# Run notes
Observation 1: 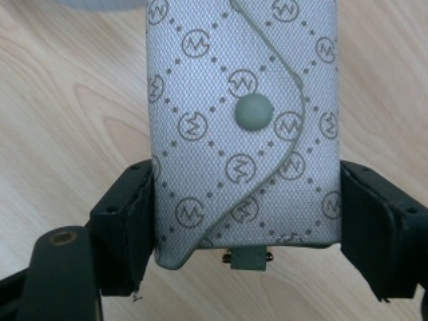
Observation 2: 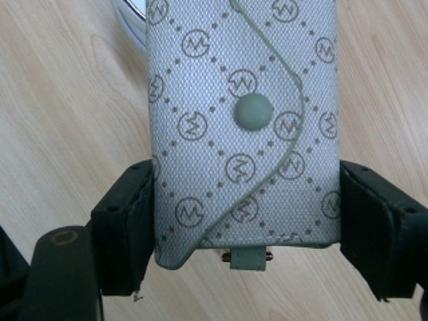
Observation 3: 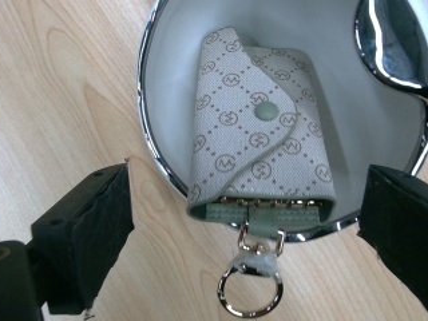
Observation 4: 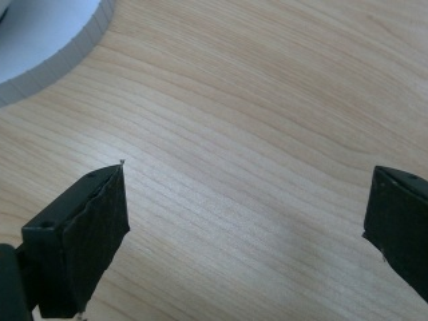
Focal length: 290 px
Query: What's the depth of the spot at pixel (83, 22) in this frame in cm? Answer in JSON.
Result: {"value_cm": 16.9}
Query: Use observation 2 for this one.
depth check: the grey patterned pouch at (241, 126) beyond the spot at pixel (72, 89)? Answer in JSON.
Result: {"value": false}
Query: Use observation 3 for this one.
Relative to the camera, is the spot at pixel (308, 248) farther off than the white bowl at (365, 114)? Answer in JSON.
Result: {"value": true}
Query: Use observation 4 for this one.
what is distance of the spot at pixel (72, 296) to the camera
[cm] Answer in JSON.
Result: {"value_cm": 6.4}
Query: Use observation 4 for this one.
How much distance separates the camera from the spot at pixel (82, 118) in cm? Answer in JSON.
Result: {"value_cm": 16.0}
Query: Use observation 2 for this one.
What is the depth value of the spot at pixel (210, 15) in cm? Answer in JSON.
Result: {"value_cm": 8.1}
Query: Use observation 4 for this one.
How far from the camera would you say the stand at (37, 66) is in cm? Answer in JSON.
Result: {"value_cm": 15.8}
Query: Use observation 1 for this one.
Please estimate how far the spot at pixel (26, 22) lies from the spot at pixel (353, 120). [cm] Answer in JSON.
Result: {"value_cm": 23.3}
